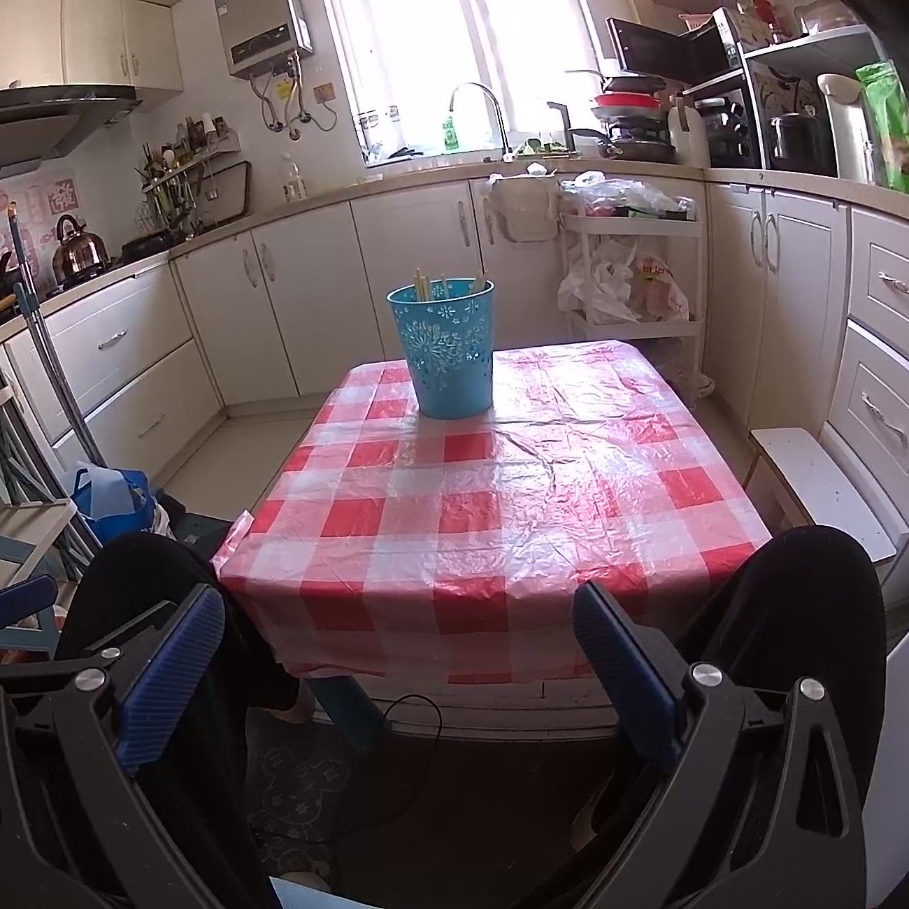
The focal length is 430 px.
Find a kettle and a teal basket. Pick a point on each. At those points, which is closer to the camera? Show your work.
Kettle: at (79, 260), depth ≈ 115.0 cm
Teal basket: at (448, 333), depth ≈ 47.3 cm
Depths: 47.3 < 115.0
Closer to the camera: teal basket
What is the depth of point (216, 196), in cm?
153.5
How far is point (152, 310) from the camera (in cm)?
129.8
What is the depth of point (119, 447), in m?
1.182
